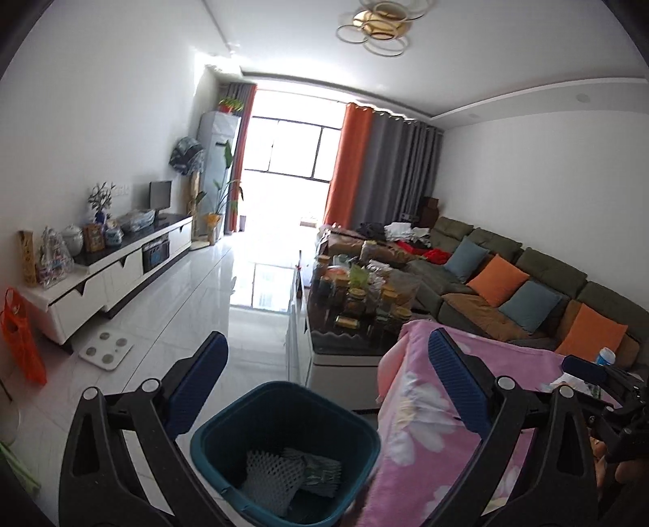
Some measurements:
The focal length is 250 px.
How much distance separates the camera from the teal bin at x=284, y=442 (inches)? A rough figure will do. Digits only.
13
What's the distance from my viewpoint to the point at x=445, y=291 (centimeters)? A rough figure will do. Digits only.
172
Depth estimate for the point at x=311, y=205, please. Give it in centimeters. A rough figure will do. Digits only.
390
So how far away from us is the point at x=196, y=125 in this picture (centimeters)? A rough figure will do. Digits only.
248
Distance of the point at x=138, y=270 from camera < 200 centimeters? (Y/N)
Y
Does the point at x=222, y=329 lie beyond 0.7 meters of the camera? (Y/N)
Y
